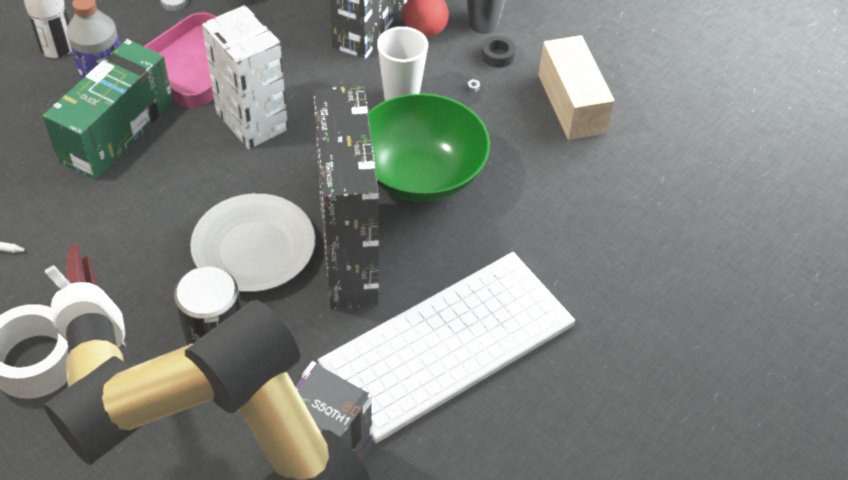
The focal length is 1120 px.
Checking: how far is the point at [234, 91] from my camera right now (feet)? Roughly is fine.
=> approx. 5 feet
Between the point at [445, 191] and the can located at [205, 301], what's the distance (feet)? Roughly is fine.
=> approx. 1 foot
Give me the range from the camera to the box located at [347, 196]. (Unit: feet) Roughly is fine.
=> approx. 4 feet
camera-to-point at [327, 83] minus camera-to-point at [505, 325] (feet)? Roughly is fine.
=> approx. 1 foot
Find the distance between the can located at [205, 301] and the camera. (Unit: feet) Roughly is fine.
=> approx. 4 feet
